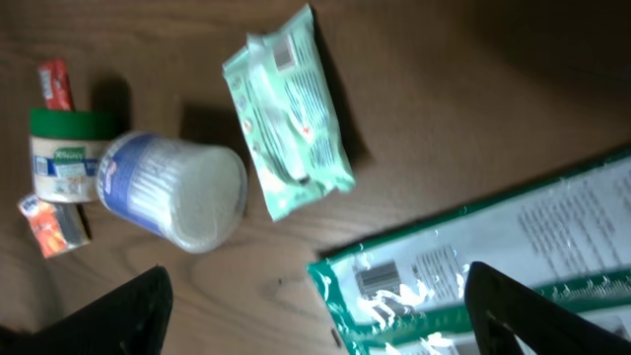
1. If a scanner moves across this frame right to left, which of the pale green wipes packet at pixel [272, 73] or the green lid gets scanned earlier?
The pale green wipes packet.
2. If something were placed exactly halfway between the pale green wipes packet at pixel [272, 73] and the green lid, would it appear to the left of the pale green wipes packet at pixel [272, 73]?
Yes.
